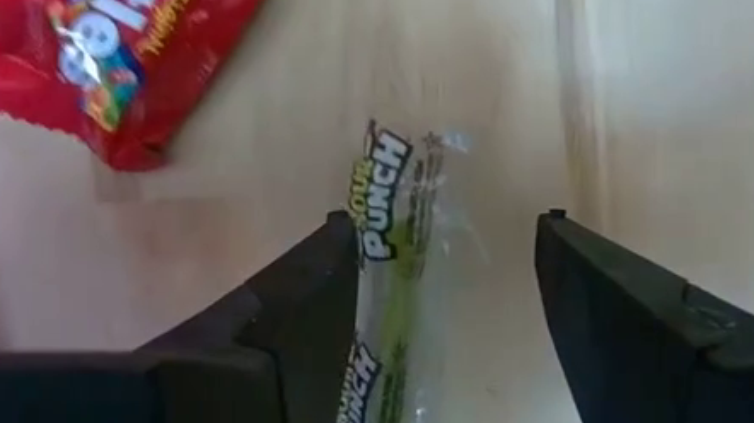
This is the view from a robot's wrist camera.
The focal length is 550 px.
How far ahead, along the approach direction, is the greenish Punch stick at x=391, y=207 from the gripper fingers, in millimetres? 12
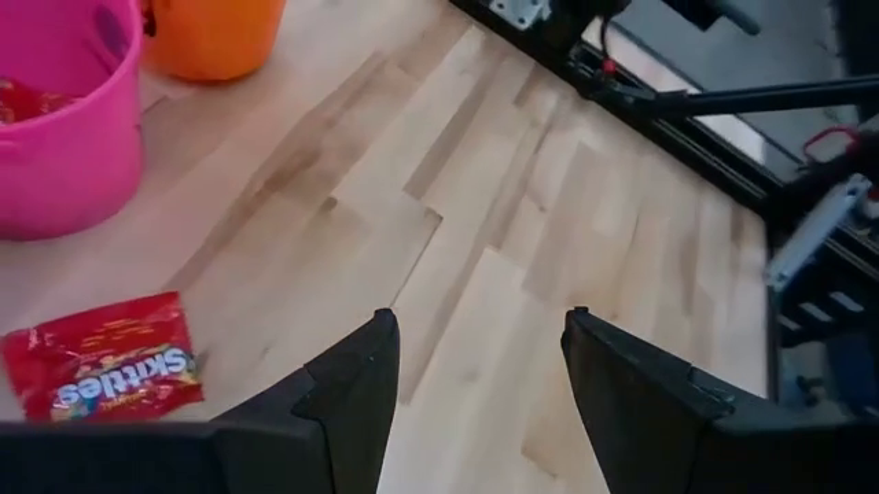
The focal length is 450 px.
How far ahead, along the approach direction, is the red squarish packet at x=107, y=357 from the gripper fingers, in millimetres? 109
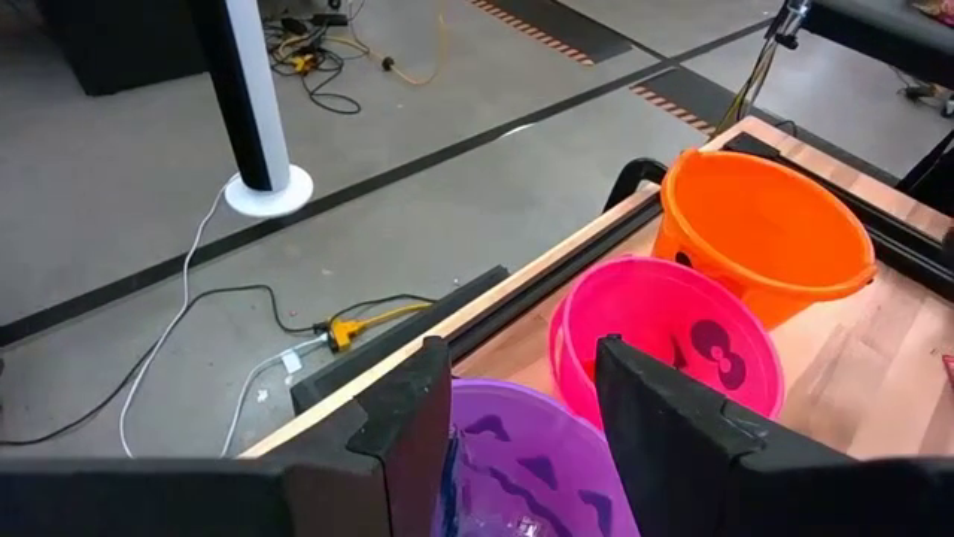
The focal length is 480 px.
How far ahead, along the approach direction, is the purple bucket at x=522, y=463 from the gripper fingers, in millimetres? 142
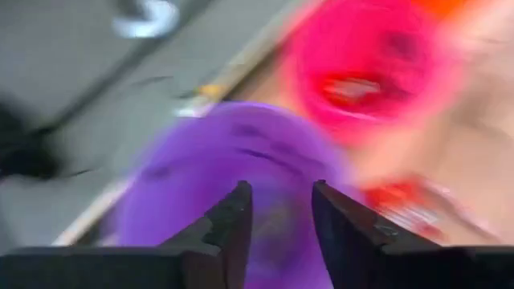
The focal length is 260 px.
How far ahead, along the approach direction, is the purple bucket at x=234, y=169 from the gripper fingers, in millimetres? 173
